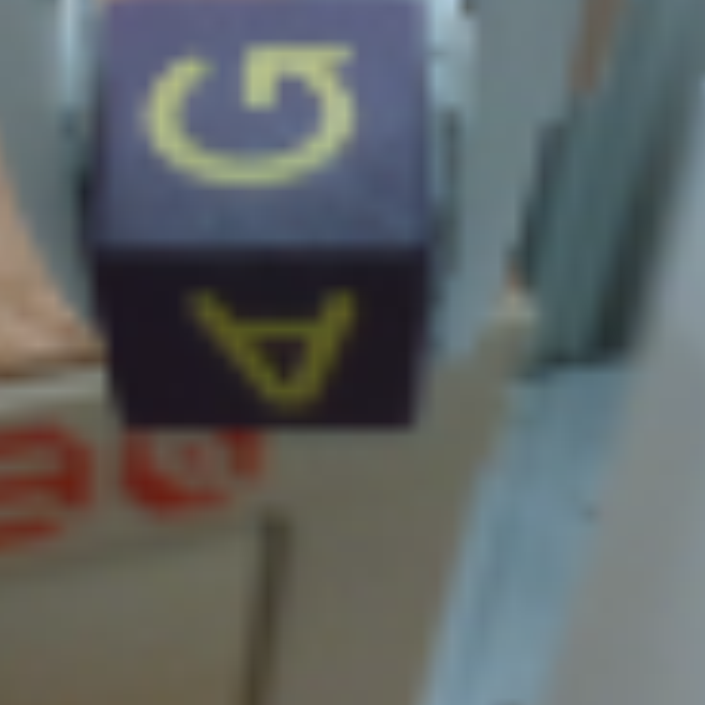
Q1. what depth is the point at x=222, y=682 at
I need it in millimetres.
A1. 294 mm

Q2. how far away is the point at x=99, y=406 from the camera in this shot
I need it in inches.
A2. 9.2 in

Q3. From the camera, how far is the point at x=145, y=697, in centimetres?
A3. 28.8 cm

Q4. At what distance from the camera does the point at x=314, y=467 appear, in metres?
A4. 0.262 m

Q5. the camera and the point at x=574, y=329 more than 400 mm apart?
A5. Yep

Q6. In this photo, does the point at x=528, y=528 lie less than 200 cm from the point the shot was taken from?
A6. Yep

